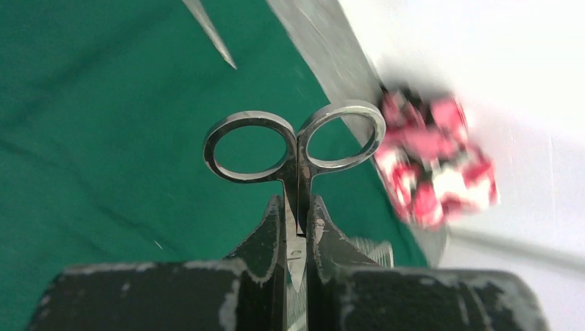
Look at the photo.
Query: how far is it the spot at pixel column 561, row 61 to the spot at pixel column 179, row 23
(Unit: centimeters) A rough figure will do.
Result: roughly 47 centimetres
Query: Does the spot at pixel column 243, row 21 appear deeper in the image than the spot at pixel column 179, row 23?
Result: yes
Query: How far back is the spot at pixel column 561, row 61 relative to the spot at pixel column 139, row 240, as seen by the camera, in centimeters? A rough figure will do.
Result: roughly 9 centimetres
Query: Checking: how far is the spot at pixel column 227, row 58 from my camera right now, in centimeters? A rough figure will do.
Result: roughly 35 centimetres
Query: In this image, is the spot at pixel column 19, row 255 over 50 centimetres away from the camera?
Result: no
